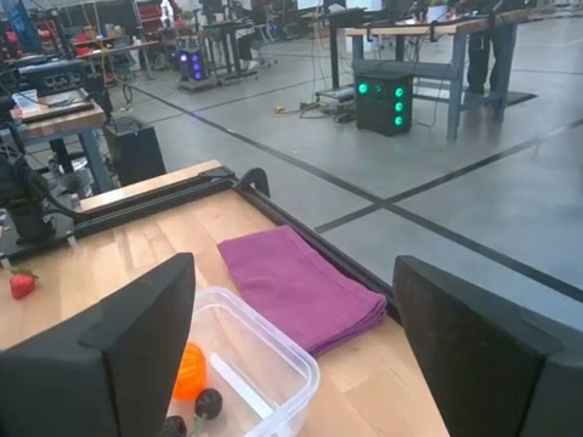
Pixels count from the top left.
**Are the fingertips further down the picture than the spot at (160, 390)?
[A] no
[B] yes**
[A]

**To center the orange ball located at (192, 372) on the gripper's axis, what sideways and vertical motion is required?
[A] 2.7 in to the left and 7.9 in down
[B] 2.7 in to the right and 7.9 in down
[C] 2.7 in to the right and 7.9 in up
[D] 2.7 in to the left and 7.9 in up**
[A]

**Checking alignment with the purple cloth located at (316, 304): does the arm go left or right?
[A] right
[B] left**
[A]

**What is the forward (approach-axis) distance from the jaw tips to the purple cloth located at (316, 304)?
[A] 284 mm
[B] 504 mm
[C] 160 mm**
[A]

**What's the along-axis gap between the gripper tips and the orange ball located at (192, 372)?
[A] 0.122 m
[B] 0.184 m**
[B]

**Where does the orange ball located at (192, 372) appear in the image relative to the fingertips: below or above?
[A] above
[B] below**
[B]

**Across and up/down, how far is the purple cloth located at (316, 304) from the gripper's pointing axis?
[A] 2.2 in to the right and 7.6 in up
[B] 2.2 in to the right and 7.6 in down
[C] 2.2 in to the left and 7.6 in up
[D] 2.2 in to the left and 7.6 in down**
[B]

